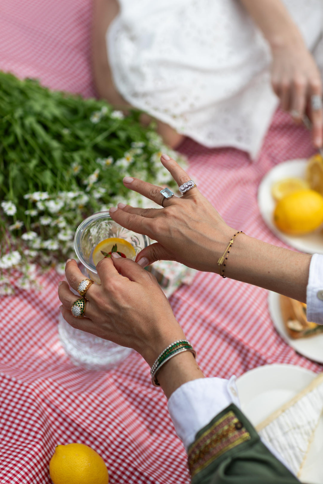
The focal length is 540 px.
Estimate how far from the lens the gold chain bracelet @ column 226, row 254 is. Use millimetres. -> around 610 mm
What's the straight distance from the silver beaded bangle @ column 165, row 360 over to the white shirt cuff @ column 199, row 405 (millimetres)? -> around 57 mm
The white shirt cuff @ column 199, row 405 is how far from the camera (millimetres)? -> around 544 mm
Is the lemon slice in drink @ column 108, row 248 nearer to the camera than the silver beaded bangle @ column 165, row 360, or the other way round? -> the silver beaded bangle
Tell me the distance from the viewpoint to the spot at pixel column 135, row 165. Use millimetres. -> around 947 mm
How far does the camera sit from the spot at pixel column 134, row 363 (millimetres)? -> around 844 mm
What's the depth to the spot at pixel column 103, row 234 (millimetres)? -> around 722 mm
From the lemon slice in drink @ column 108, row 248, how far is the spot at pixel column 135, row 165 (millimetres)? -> around 290 mm
